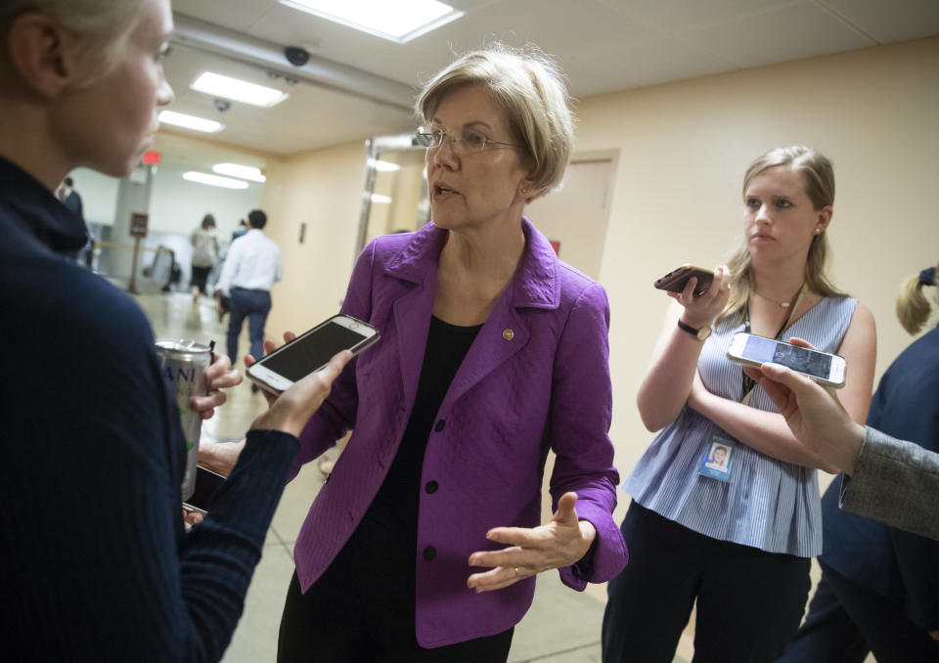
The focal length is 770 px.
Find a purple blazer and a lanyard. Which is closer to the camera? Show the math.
Purple blazer: at (472, 427), depth ≈ 96.1 cm
Lanyard: at (778, 336), depth ≈ 131.4 cm
Depths: 96.1 < 131.4
Closer to the camera: purple blazer
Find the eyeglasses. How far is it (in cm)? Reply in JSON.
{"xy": [460, 141], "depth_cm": 103.2}
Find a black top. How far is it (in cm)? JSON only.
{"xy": [400, 487], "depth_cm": 98.4}
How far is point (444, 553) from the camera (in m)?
0.95
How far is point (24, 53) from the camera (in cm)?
55.5
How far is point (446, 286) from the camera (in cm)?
107.4
